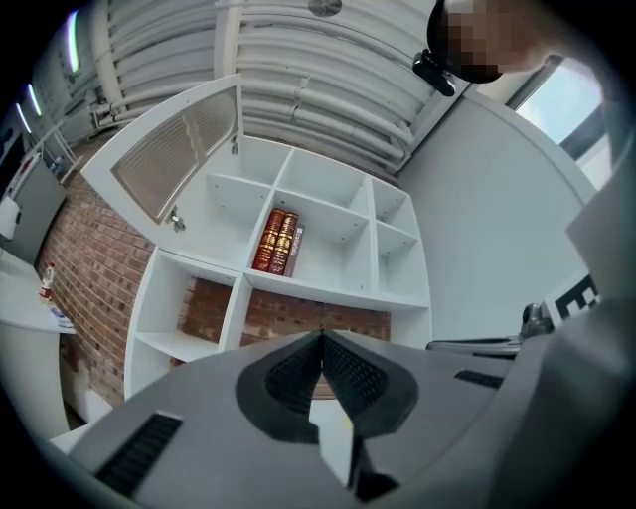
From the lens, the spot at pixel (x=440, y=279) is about 78.2 centimetres away.
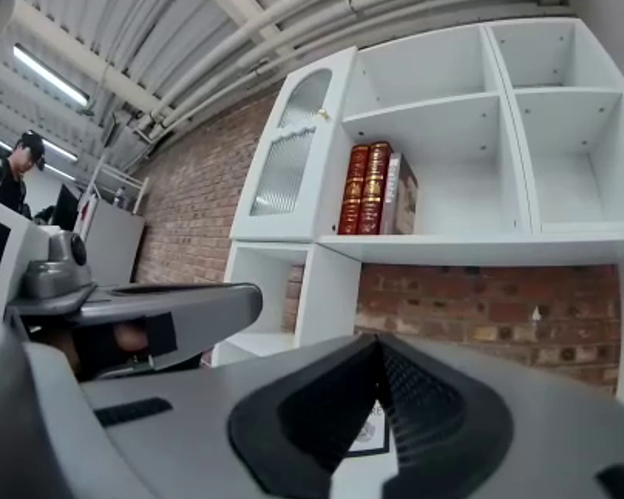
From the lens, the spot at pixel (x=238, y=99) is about 184.8 centimetres away.
